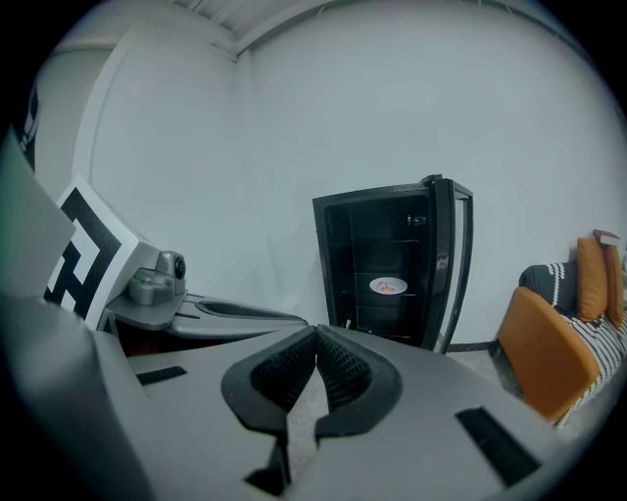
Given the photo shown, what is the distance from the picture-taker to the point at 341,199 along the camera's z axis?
1.508ft

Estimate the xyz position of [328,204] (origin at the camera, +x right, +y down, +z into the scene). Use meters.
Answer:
(0.045, -0.155, 0.483)

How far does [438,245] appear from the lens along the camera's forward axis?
0.328 metres

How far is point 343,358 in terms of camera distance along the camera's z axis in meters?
0.074

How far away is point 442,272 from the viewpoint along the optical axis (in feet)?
1.101

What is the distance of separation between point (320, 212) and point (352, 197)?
119mm

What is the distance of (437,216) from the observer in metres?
0.315

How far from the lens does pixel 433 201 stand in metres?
0.325

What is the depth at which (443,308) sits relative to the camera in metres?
0.351

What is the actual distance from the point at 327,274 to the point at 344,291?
18.5 centimetres

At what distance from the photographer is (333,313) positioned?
0.599 metres

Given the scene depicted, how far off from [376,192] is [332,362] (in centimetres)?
44.6

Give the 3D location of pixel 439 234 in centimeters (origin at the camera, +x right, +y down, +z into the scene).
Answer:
(32.6, -4.4, 32.1)

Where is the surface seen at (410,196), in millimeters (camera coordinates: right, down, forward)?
(277, -159, 371)

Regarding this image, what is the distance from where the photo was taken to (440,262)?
334 millimetres
